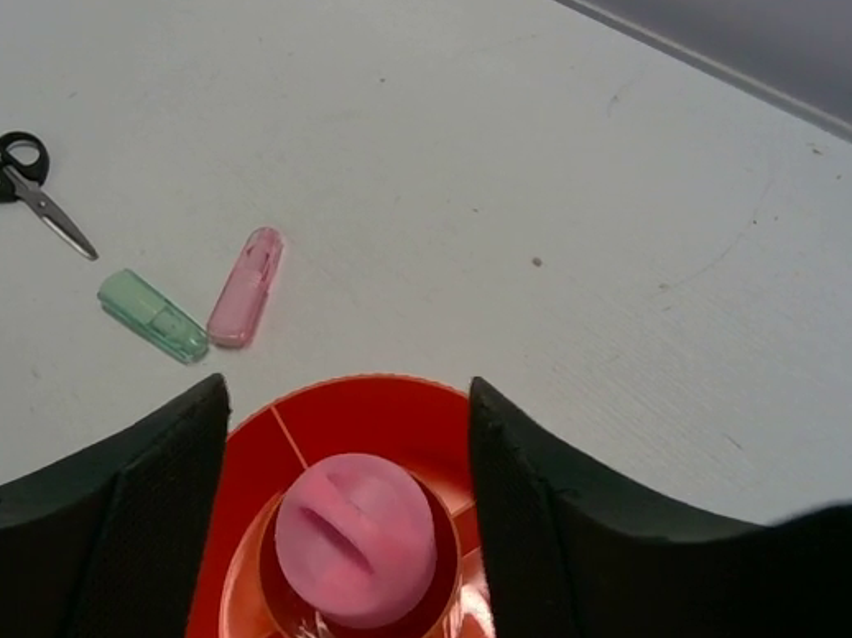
* **jaw tip to the fat pink tube located at (359, 538) distance:** 0.038m
